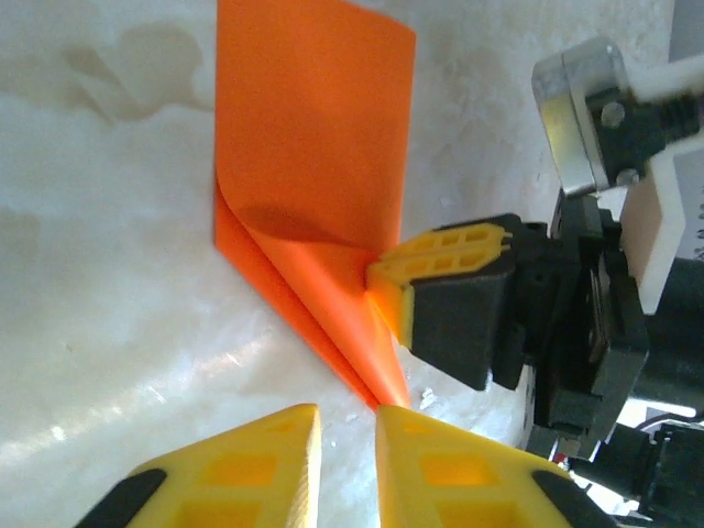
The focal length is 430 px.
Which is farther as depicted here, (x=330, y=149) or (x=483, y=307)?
(x=330, y=149)

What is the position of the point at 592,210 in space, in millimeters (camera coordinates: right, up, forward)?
(103, 24, 179)

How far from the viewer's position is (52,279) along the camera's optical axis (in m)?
0.120

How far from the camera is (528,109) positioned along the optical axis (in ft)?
0.943

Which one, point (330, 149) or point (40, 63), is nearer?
point (40, 63)

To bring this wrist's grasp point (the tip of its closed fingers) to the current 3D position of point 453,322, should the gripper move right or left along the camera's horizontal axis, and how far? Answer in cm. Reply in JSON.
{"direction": "right", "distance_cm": 4.1}

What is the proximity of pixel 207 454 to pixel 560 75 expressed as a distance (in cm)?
12.6

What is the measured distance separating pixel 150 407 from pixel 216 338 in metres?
0.031

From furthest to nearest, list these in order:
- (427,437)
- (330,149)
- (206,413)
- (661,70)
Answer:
(330,149) > (206,413) > (661,70) > (427,437)

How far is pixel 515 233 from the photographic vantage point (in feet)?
0.566

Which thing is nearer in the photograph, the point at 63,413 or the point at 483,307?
the point at 63,413

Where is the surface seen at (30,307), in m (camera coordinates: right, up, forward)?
(-0.086, -0.011, 0.118)

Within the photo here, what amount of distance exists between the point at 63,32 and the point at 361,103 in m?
0.111

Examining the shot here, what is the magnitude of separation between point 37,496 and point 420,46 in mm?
230

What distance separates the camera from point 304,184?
0.569 feet

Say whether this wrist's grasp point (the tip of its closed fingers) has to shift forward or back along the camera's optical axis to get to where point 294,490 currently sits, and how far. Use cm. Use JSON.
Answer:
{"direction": "back", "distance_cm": 3.4}

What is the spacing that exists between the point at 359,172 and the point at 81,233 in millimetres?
112

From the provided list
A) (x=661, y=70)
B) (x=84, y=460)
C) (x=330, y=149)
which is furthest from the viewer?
(x=330, y=149)

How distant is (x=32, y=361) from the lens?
0.120m

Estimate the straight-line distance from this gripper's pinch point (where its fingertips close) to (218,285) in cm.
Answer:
8.1

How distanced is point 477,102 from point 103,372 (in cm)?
22.8

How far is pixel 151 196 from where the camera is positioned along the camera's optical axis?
135 millimetres

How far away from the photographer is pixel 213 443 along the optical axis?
73 mm

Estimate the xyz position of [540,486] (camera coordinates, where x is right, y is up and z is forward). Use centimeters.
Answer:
(2.8, -3.1, 6.0)

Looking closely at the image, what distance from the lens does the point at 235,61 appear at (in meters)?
0.147

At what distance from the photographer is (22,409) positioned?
0.393 feet

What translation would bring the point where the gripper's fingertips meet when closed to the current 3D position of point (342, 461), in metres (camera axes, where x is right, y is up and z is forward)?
(-0.002, -0.062, 0.120)
